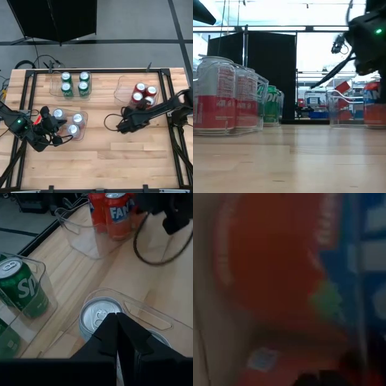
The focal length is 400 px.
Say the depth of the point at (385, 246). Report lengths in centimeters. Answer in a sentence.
The point at (385, 246) sits about 10.3cm away.
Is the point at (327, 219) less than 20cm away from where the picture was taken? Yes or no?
Yes.
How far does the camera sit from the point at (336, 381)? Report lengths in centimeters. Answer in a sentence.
Its depth is about 9.5cm.
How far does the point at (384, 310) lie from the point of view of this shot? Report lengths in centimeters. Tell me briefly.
About 10.6cm from the camera.
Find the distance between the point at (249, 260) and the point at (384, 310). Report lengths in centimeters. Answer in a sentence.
That's roughly 4.9cm.
